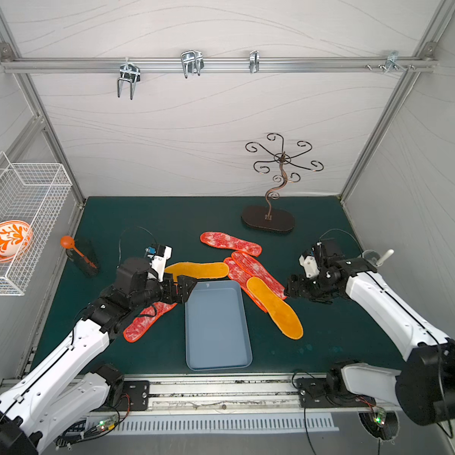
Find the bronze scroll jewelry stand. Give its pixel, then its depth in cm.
(262, 217), 115.4 cm
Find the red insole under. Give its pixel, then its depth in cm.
(234, 273), 99.5 cm
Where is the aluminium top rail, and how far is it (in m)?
(9, 65), 0.790 m
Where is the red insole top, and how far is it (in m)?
(213, 239), 1.092 m
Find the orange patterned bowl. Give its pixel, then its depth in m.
(3, 241), 0.675 m
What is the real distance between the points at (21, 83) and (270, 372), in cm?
115.5
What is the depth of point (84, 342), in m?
0.50
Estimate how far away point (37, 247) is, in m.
0.66
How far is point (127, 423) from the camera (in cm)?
71.5
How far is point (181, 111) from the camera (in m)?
0.97
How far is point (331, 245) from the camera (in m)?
0.69
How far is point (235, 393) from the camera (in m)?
0.77
